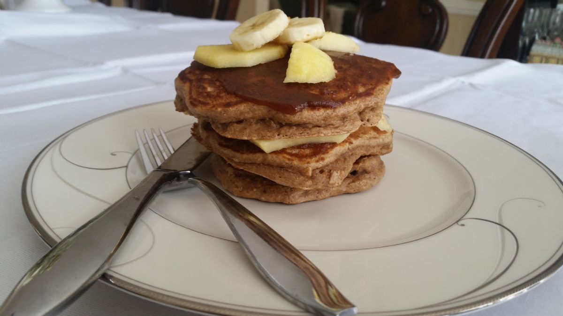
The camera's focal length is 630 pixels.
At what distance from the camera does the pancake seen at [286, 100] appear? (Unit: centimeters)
28 centimeters
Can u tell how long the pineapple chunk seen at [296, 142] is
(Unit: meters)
0.05 meters
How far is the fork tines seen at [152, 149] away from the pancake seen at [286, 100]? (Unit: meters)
0.10 meters
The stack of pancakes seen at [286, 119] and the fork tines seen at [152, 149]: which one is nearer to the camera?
The stack of pancakes
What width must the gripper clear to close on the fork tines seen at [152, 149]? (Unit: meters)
0.02 meters
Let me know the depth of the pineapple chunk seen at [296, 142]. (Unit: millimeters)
303 millimeters
